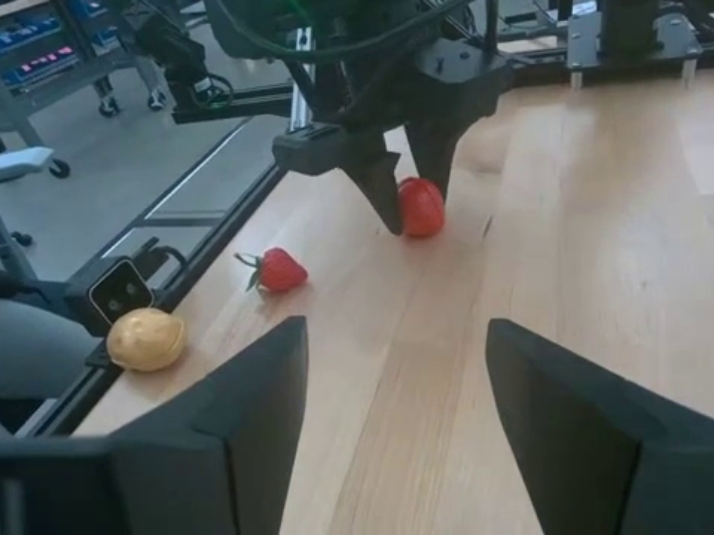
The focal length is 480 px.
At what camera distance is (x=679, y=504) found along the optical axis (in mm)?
55

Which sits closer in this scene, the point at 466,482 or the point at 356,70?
the point at 466,482

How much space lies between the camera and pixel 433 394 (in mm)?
270

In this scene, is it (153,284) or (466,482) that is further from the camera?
(153,284)

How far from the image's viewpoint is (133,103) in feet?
16.57

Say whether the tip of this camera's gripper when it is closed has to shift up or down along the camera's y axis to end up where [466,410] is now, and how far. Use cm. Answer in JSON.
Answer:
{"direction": "down", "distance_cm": 5.8}

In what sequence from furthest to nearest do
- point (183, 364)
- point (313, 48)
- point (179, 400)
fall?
point (183, 364)
point (313, 48)
point (179, 400)

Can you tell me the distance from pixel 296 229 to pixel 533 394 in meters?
0.37

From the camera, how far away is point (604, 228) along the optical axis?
347 millimetres

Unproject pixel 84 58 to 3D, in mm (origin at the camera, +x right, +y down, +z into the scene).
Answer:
(-2224, -1703, 3880)

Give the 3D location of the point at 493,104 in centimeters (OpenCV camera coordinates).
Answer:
(8.4, -10.1, 29.7)

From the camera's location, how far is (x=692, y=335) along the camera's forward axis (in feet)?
0.85

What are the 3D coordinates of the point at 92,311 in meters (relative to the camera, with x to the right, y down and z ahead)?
(-0.185, 0.031, 0.336)

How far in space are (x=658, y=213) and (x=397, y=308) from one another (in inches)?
7.95

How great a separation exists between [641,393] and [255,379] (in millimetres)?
57

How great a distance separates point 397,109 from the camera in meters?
0.31

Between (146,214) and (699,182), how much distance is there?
2.95m

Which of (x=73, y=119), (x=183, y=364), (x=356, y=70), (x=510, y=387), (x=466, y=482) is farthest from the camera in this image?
(x=73, y=119)

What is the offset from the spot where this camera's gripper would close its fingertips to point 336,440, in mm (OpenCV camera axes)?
(-21, 76, 152)

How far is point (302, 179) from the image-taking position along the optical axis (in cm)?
52.8

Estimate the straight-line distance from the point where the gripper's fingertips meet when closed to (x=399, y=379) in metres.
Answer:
0.18

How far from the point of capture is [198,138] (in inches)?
147.26

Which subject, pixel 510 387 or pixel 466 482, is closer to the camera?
pixel 510 387

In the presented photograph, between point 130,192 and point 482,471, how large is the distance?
342.4cm

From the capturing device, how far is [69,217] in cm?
309.7

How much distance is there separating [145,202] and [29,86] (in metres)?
1.55

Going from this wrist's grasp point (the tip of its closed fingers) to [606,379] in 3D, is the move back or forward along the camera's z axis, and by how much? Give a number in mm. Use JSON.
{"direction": "back", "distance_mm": 35}
